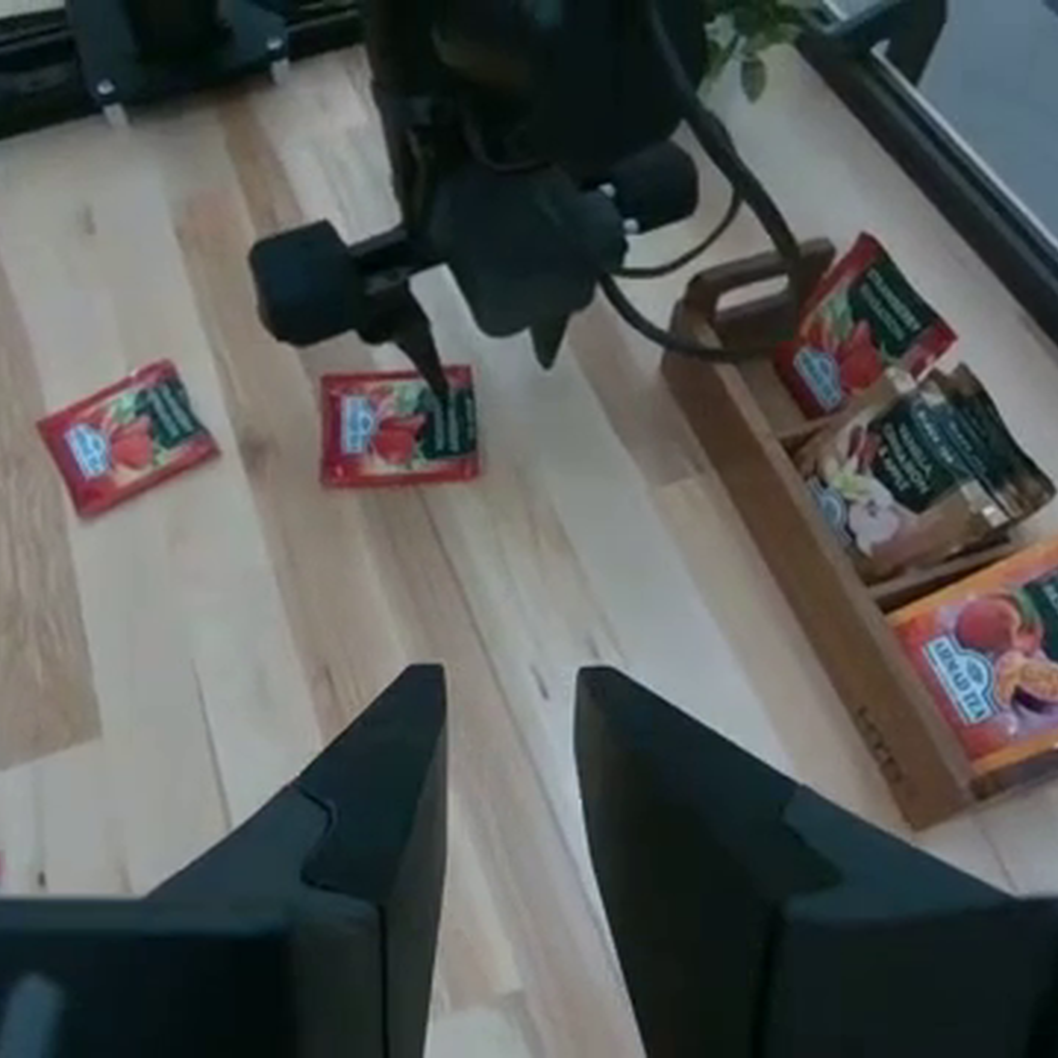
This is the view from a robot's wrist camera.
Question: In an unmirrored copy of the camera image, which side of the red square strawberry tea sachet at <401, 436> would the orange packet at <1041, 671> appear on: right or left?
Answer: Right

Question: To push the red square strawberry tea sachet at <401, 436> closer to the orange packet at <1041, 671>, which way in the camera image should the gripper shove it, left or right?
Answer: Right

